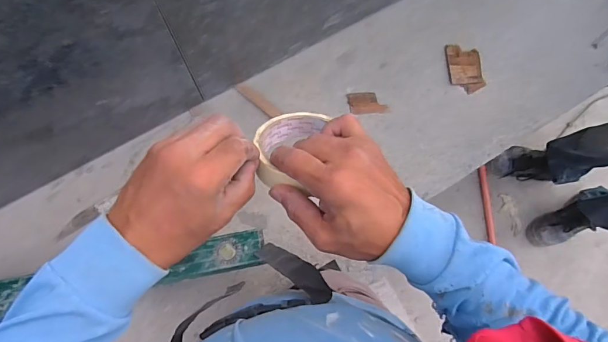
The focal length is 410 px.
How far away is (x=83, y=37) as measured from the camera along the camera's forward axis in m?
0.448

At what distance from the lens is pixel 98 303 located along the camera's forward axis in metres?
0.268

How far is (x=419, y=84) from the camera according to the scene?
2.919 ft

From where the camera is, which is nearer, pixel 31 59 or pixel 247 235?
pixel 31 59

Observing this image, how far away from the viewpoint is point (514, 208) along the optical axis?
149.8 cm

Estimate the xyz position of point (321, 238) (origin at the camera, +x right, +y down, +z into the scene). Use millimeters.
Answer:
(13, 51, 309)

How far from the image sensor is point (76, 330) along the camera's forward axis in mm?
261

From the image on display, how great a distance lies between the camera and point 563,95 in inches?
37.91

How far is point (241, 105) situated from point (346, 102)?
0.218m

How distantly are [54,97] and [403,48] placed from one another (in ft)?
2.168

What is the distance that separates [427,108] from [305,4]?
371mm

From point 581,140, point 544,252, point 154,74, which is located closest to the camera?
point 154,74

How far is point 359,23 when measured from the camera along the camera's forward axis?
89.4 centimetres

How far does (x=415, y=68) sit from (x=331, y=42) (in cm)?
19.1

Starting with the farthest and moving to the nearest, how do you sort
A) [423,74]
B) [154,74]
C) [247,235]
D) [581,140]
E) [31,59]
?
[581,140] > [423,74] > [247,235] > [154,74] > [31,59]

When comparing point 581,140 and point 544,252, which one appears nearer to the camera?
point 581,140

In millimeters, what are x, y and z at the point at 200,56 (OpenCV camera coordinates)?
(-159, -176, 639)

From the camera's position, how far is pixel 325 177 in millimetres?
284

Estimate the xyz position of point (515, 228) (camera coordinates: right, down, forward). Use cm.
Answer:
(78.2, 21.3, 149.9)

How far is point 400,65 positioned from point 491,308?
66.7cm

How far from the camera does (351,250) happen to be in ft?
1.008

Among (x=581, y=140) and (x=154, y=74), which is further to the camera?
(x=581, y=140)

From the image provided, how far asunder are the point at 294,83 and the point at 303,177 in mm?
608
